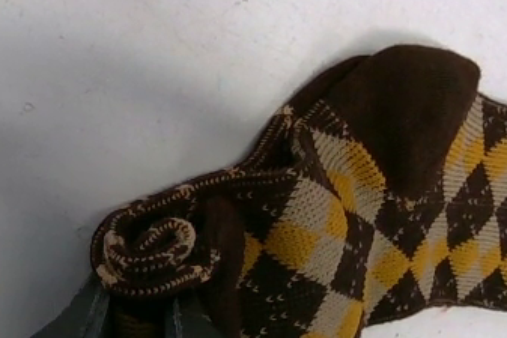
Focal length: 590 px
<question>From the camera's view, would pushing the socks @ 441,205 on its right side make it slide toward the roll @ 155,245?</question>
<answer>Yes</answer>
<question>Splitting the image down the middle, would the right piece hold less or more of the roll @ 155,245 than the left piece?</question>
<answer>Less</answer>
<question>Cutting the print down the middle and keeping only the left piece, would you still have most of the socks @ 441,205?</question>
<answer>No</answer>
